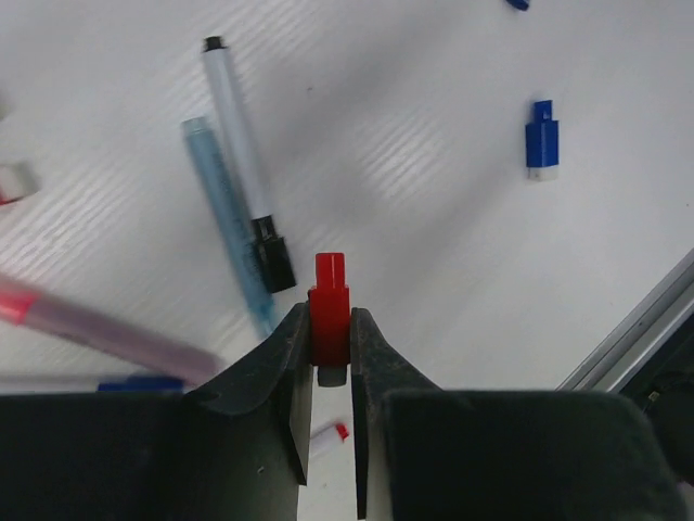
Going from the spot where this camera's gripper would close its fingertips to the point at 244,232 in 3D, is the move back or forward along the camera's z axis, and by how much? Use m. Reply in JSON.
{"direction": "forward", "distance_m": 0.029}

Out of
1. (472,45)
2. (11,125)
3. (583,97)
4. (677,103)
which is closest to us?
(11,125)

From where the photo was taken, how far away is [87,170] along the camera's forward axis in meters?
0.160

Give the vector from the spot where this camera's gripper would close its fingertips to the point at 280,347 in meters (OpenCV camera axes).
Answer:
(-0.011, 0.003, -0.049)

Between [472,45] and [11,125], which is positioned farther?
[472,45]

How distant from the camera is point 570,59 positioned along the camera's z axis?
0.222 metres

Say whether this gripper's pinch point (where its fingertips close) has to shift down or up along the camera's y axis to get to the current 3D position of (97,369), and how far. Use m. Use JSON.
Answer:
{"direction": "down", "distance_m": 0.027}

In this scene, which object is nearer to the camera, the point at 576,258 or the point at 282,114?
the point at 282,114

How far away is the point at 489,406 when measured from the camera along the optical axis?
33 mm

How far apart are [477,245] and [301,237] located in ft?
0.320

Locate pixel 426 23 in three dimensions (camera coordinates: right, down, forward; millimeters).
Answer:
(35, -110, 191)

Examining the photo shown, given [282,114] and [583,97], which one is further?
[583,97]

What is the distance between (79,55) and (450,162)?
16.1 cm

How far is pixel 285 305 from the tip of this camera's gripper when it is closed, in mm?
57

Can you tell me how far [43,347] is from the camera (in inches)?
6.66

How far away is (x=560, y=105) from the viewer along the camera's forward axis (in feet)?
0.742

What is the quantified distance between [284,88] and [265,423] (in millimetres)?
152

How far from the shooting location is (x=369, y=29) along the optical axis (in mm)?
183

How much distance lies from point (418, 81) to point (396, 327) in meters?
0.121

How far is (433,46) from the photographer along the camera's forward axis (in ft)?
0.639

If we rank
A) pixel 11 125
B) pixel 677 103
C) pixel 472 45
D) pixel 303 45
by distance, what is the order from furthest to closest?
pixel 677 103 → pixel 472 45 → pixel 303 45 → pixel 11 125

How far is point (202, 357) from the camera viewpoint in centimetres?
19.0

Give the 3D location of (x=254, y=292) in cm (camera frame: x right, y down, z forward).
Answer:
(-4.2, 1.1, 18.6)

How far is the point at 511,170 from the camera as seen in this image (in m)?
0.226

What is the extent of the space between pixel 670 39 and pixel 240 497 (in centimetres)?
31.5

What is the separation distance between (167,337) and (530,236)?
0.646 feet

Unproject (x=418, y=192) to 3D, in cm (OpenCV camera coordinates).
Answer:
(3.4, -3.6, 21.0)
